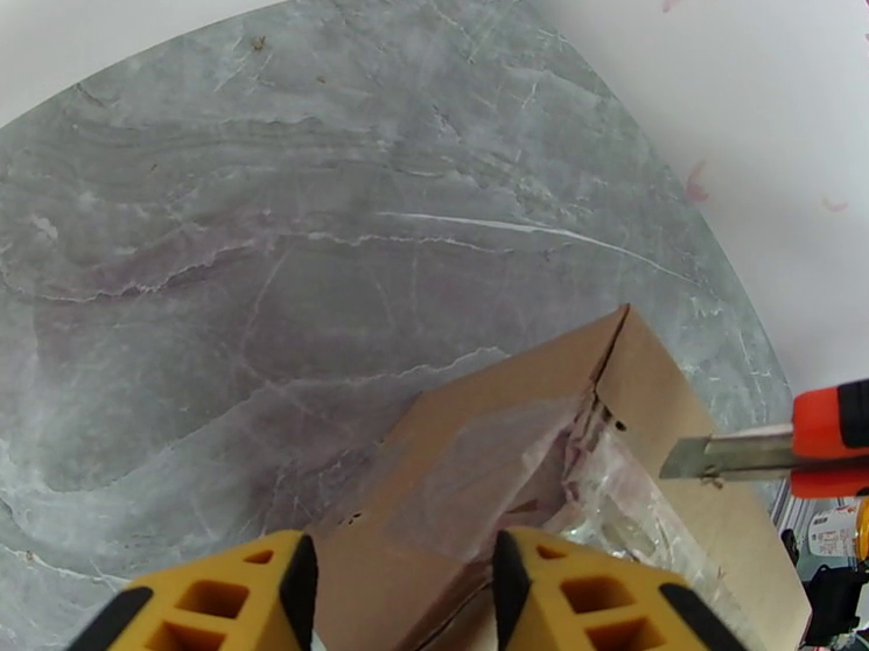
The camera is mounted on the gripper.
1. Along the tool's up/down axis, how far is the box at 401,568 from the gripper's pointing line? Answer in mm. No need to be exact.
30 down
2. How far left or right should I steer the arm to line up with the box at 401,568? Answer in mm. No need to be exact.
4 left
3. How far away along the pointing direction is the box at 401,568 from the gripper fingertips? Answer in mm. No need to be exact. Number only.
14
